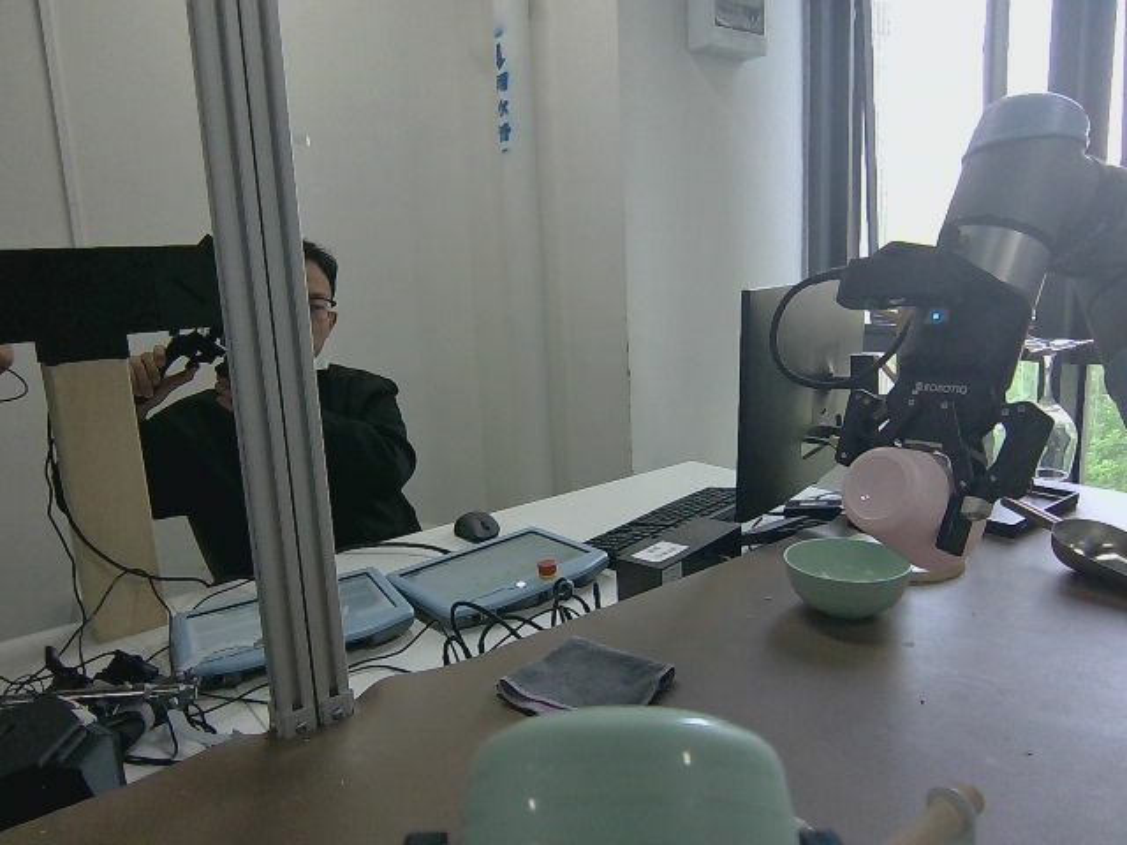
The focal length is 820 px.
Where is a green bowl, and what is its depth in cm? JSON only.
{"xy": [851, 580], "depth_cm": 93.3}
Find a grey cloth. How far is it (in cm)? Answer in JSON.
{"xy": [585, 673], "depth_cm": 77.4}
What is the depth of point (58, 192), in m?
2.191
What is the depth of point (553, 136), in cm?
260.9
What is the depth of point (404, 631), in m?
1.114
